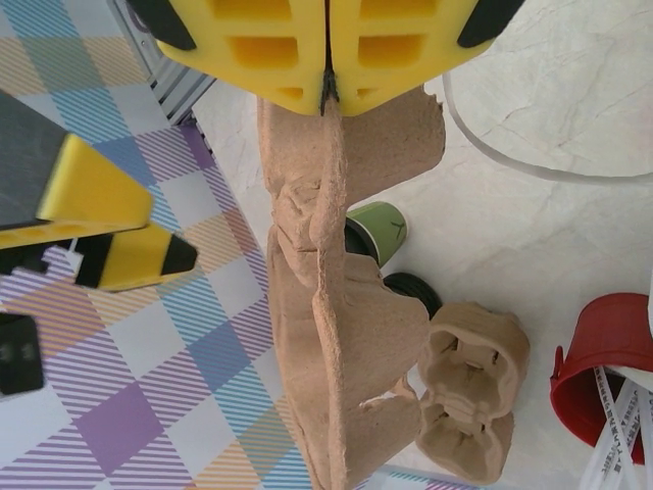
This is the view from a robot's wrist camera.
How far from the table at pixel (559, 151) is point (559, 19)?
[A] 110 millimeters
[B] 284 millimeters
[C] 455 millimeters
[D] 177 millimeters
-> [A] 110 millimeters
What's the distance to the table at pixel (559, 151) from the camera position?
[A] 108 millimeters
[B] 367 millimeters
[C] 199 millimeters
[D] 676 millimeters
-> [B] 367 millimeters
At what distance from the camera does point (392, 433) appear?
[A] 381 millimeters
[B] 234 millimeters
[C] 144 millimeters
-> [C] 144 millimeters
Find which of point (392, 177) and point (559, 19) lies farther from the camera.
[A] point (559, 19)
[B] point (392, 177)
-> [A] point (559, 19)
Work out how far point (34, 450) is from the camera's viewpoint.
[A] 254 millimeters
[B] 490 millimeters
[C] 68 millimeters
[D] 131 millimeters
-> [B] 490 millimeters
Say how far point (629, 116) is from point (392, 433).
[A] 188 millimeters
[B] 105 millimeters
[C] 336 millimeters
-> [C] 336 millimeters
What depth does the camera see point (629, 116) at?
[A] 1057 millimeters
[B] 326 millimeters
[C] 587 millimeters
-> [B] 326 millimeters
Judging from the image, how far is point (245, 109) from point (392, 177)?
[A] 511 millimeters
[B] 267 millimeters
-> [A] 511 millimeters
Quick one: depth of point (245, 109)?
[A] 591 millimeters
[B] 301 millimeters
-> [A] 591 millimeters
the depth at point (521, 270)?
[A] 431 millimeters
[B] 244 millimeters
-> [A] 431 millimeters
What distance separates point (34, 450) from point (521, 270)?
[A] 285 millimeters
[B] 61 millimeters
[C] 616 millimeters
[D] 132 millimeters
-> [C] 616 millimeters
